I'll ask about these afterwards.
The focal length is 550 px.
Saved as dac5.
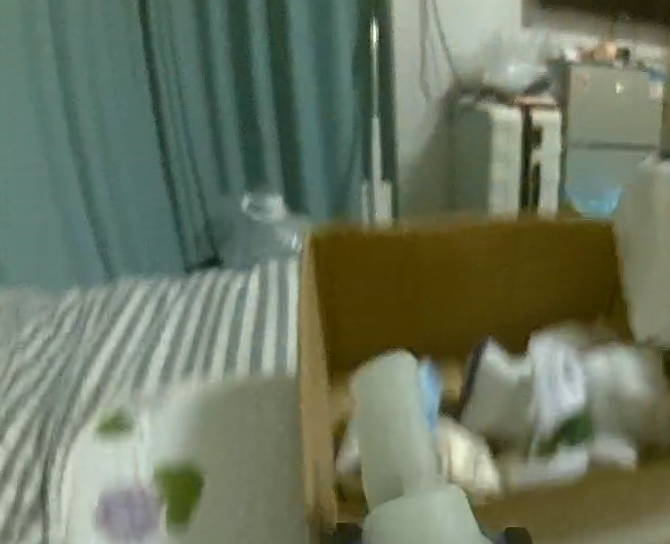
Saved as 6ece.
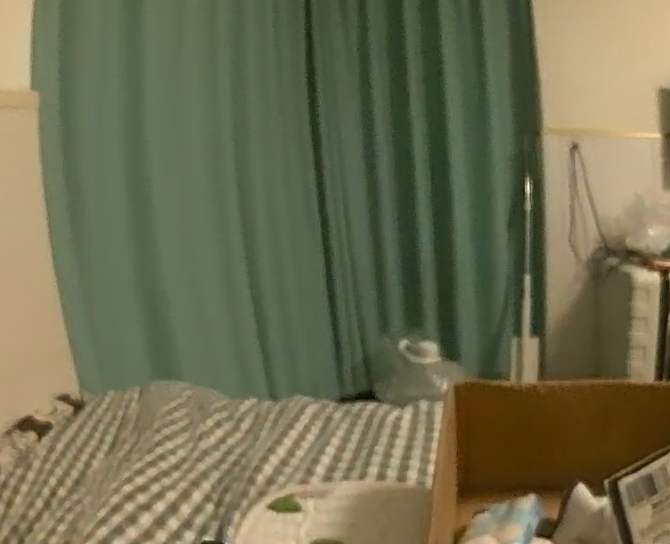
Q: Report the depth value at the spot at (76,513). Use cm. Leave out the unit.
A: 48.3
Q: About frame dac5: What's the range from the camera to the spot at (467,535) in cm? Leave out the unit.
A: 10.0
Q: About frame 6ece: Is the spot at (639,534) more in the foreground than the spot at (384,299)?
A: Yes
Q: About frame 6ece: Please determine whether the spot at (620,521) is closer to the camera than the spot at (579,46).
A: Yes
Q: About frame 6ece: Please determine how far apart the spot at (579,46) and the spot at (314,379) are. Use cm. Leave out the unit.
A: 171.7
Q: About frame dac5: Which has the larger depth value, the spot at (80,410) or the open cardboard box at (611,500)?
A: spot at (80,410)
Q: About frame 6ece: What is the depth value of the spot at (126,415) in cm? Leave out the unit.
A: 68.6
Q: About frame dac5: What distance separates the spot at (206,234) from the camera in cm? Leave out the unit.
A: 222.1
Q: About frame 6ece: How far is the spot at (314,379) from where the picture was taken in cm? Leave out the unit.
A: 204.4
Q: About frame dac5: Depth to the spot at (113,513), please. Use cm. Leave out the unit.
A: 27.9
